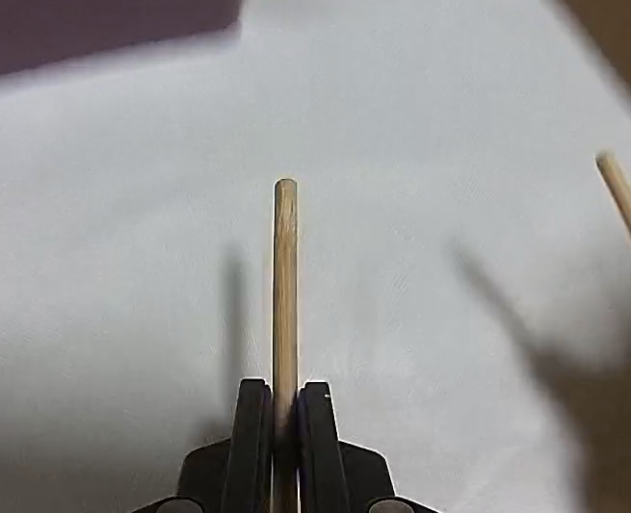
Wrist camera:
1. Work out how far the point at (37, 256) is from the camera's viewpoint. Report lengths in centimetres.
~17.9 cm
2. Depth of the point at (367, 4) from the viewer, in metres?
~0.284 m
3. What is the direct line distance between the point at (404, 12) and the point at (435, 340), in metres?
~0.180 m
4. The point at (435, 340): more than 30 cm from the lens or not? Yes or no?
no
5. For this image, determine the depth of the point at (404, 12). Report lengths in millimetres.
~287 mm
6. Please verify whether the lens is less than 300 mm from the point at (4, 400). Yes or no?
yes
